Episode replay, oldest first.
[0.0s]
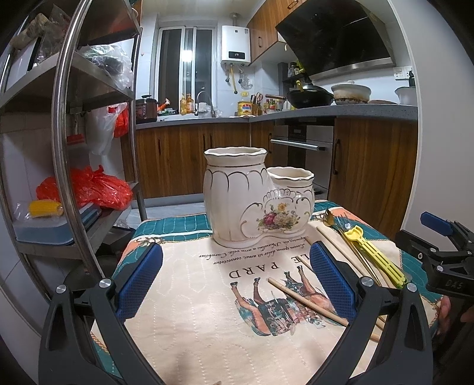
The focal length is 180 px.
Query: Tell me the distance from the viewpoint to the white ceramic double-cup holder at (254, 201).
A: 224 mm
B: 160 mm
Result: A
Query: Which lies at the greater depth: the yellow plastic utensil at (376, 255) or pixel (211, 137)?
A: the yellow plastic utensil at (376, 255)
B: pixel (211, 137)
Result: B
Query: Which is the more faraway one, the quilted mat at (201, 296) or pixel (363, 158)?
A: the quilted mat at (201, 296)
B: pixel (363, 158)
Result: B
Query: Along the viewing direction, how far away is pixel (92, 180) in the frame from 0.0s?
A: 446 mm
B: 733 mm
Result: A
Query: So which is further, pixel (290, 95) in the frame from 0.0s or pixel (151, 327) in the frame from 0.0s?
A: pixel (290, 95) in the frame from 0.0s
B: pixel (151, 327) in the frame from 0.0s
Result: A
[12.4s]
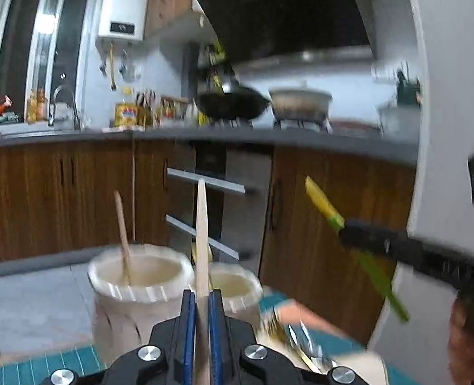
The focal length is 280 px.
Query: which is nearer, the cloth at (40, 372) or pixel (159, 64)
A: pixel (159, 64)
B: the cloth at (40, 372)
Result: B
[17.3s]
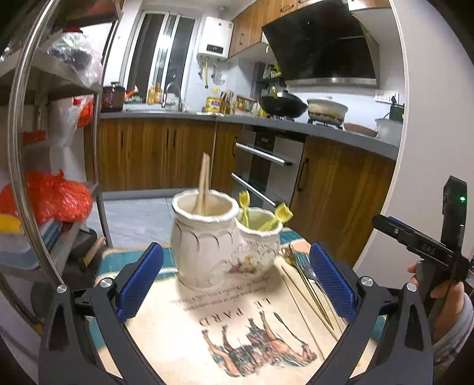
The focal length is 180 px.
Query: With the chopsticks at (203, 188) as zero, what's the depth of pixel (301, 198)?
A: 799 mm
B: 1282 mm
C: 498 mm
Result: C
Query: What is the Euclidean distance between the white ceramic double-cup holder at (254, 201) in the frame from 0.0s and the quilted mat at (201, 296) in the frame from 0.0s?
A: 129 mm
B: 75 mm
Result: A
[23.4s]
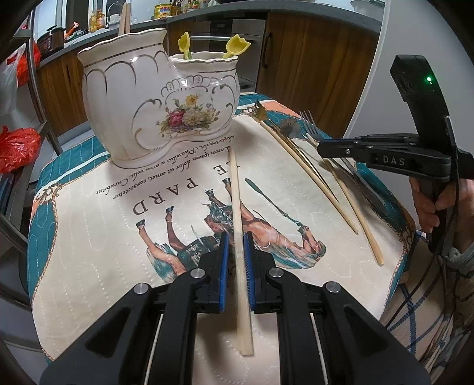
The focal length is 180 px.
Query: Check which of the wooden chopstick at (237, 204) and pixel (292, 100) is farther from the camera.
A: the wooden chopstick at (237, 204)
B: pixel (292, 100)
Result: B
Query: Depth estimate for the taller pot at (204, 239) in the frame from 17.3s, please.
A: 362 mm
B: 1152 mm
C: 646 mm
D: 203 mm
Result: D
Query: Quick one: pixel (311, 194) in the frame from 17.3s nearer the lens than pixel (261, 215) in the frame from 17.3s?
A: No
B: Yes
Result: A
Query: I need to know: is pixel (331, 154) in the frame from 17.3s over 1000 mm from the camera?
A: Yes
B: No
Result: B
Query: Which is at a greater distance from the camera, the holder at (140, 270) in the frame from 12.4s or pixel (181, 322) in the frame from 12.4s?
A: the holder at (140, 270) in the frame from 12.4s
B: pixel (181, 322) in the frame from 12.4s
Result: A
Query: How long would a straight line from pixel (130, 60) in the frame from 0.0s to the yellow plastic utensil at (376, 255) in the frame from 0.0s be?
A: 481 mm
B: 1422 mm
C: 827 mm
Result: C
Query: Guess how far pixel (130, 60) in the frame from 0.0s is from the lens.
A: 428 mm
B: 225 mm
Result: A
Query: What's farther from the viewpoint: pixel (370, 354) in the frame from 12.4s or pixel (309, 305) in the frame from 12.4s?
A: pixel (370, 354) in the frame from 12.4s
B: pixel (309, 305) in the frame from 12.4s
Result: B
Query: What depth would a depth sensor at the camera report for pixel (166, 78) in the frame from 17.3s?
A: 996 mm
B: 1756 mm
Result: B
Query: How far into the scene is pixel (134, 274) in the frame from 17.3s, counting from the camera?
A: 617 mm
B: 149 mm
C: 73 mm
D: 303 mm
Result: C
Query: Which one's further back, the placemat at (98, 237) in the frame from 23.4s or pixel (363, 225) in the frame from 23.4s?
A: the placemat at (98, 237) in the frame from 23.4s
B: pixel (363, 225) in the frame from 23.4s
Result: B
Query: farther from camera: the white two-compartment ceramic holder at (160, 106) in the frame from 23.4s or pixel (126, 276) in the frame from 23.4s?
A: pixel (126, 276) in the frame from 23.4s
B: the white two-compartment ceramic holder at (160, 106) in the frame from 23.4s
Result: B
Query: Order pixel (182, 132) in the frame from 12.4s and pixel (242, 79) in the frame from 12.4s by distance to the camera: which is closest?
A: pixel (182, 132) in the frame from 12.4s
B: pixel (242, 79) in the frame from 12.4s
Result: A
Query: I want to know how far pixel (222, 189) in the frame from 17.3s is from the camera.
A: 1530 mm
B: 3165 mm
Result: A
